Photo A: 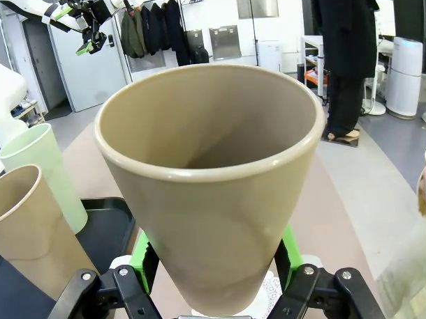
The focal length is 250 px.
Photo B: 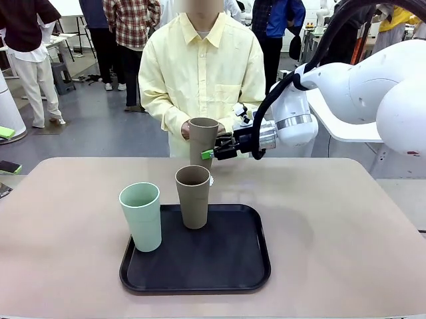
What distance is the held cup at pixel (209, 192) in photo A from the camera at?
0.06 m
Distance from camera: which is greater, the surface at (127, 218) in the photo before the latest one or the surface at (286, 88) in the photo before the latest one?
the surface at (127, 218) in the photo before the latest one
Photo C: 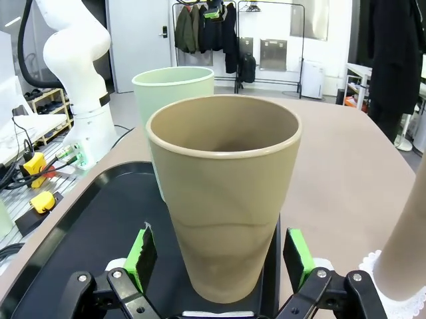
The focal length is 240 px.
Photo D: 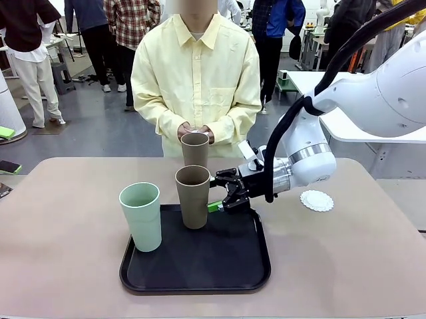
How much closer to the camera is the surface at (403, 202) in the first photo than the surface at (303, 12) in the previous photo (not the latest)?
1.67 m
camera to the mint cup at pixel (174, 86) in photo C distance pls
0.20 m
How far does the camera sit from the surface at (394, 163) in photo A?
1.60 m
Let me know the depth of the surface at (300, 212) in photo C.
0.29 m
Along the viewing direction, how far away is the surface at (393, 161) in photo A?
1.62 m
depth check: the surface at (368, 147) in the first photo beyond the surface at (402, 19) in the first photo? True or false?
false
